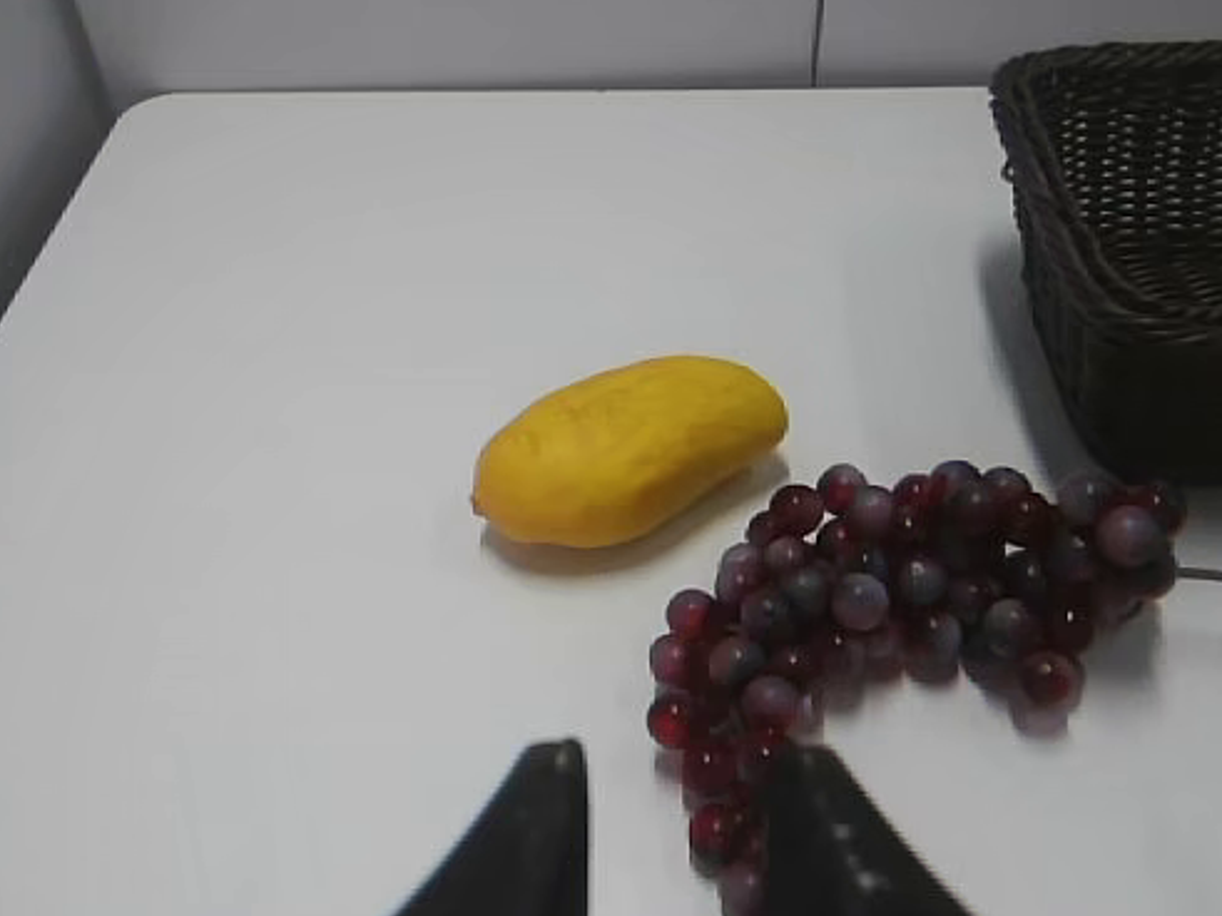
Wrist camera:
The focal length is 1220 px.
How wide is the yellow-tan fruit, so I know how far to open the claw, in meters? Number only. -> 0.061
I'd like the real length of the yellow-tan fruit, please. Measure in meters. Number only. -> 0.121
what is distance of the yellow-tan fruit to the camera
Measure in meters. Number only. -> 0.420
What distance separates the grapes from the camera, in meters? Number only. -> 0.400
